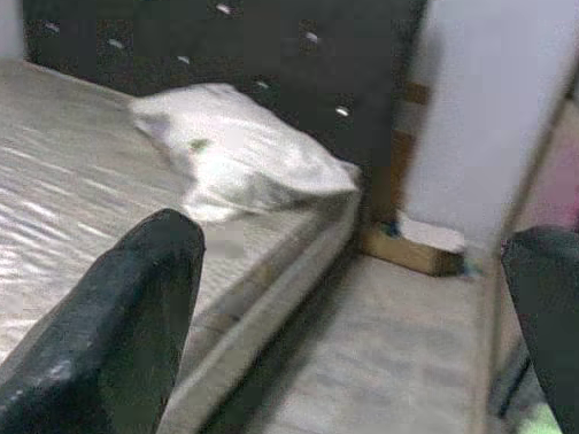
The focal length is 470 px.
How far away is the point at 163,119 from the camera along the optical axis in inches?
47.87

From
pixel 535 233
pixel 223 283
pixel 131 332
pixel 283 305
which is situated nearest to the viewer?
pixel 131 332

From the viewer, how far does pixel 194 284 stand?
9.6cm

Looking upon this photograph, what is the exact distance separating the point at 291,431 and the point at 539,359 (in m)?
1.01

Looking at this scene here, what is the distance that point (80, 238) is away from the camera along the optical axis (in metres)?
0.85

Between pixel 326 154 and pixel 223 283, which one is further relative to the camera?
pixel 326 154

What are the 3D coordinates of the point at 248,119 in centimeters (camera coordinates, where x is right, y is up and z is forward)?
(-9.7, 23.5, 113.5)

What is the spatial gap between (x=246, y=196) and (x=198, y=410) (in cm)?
45.0

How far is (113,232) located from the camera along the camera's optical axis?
880 millimetres

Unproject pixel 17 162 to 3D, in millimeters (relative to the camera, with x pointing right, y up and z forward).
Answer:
(-590, 119, 1053)

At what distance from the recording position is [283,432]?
39.42 inches

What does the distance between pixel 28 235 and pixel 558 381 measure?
0.89 m

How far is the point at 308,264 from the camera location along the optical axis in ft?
3.51

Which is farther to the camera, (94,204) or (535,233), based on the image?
(94,204)

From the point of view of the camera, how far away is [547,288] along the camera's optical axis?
84 millimetres

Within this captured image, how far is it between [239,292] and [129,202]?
1.097ft

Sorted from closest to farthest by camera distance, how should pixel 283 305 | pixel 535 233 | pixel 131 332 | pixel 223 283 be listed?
pixel 131 332, pixel 535 233, pixel 223 283, pixel 283 305

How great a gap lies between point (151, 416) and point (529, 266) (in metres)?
0.08

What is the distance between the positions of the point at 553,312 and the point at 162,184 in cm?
105.4

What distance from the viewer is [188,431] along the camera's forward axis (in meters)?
0.71

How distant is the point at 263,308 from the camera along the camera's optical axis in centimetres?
88.4

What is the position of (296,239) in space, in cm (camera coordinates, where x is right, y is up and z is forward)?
(1.7, -4.8, 100.8)

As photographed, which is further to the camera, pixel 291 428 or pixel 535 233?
pixel 291 428
